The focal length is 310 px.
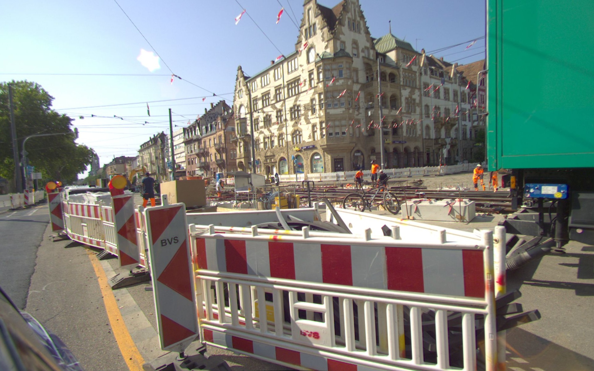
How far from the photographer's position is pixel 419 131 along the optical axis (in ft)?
155

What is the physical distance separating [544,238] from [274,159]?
4793cm

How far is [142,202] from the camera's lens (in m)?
4.40

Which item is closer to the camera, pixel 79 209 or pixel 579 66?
pixel 579 66

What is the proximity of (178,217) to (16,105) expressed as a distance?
49177 millimetres

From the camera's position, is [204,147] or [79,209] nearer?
[79,209]

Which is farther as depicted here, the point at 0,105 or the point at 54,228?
the point at 0,105

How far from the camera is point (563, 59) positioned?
275 cm

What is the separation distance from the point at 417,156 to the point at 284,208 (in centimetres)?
4701

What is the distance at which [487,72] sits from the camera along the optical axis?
3083 mm

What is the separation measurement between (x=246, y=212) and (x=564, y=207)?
920 centimetres

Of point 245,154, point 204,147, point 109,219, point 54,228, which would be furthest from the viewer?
point 204,147

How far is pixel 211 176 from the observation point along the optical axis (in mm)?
76027

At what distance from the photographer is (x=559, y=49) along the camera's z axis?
9.08ft

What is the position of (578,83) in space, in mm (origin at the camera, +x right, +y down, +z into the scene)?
(2505, -858, 2700)

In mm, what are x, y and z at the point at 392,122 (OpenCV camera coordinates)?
(14073, -8398, 43387)

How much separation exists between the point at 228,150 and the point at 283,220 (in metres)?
61.2

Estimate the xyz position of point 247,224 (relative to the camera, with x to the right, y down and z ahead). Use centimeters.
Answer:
(-120, 104, 821)

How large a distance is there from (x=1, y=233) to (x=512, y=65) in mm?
12479

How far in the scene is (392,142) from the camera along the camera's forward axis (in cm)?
4329

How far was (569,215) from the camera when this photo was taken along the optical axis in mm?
2969

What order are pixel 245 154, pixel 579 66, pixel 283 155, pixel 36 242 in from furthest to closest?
pixel 245 154, pixel 283 155, pixel 36 242, pixel 579 66

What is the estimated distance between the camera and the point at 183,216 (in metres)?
11.1
